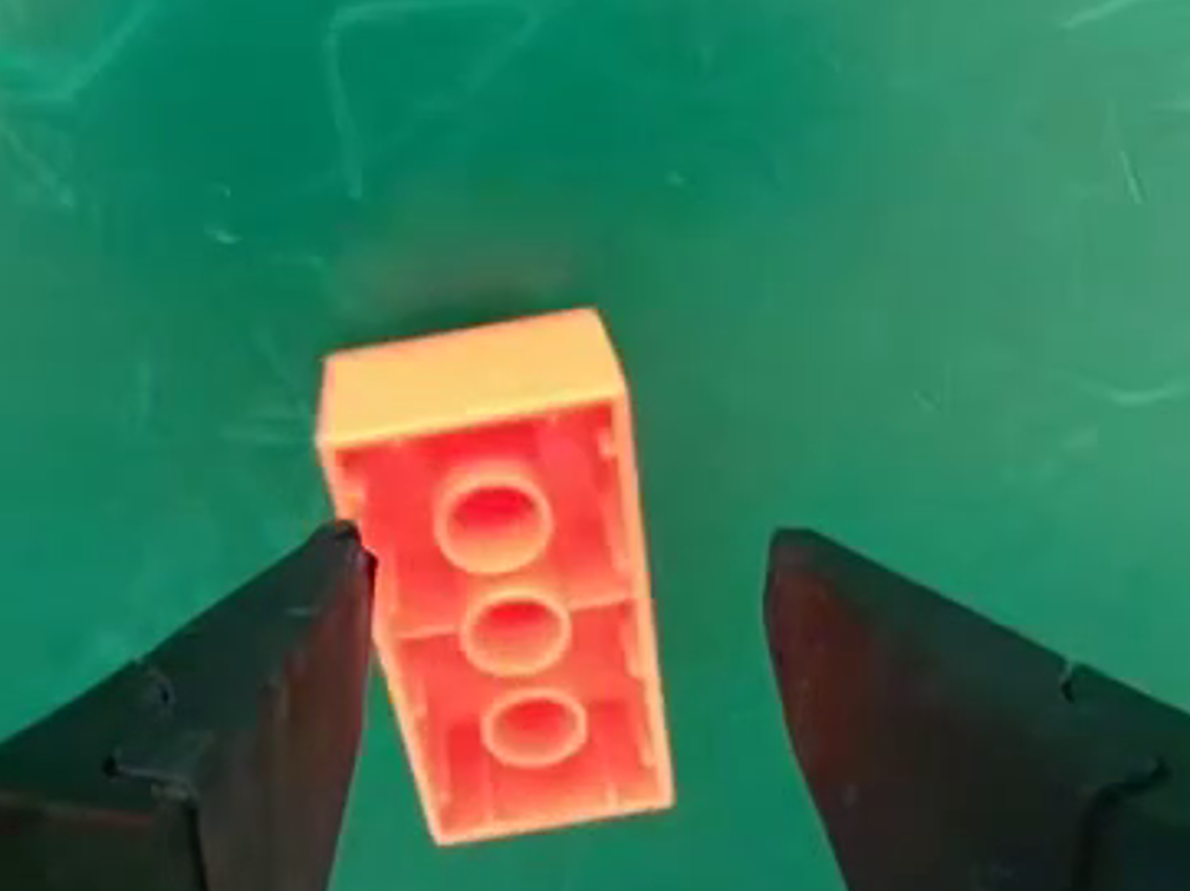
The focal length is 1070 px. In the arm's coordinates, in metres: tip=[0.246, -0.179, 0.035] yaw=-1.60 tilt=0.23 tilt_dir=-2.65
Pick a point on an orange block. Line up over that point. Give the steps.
Orange block: pixel (494, 573)
Spot straight below the gripper: (558, 516)
Gap right in the picture: about -0.007 m
Gap up in the picture: about -0.006 m
Picture right, in the arm's axes = (cos(yaw), sin(yaw)) = (cos(-1.60), sin(-1.60)) = (-0.029, -1.000)
Picture up, in the arm's axes = (-sin(yaw), cos(yaw)) = (1.000, -0.029)
Move = gap right * picture right + gap up * picture up = -0.007 * (-0.029, -1.000) + (-0.006) * (1.000, -0.029) = (-0.006, 0.007) m
Goal = tip + move = (0.246, -0.179) + (-0.006, 0.007) = (0.240, -0.172) m
Length of the move = sqrt((-0.006)^2 + 0.007^2) = 0.009 m
Lined up to begin with (within 0.02 m)? 0.009 < 0.02, so yes
